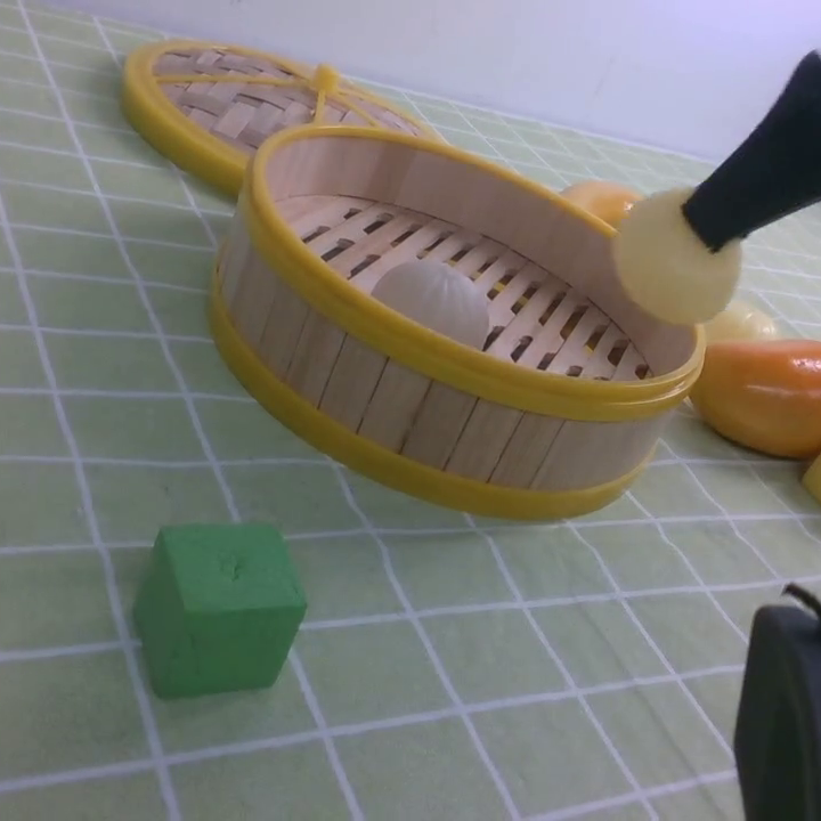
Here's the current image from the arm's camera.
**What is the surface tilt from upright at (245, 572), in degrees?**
88 deg

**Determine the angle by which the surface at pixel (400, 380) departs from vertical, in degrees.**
4 deg

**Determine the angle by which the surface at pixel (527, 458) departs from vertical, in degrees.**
1 deg

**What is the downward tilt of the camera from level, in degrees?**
31 deg

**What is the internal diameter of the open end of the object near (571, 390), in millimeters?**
210 mm

